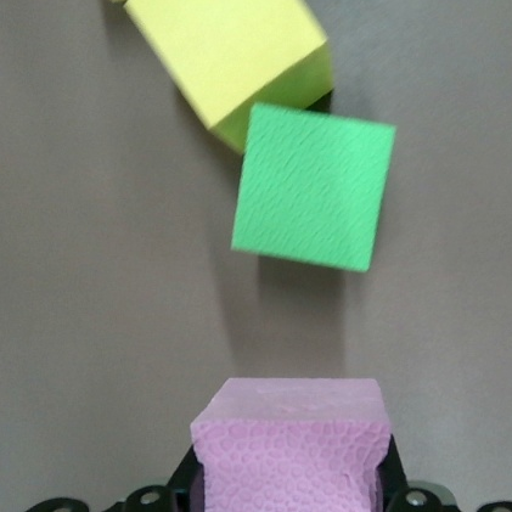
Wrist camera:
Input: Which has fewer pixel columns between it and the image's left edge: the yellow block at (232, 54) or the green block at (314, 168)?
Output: The yellow block.
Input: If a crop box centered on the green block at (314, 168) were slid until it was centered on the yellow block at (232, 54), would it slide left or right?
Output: Left.
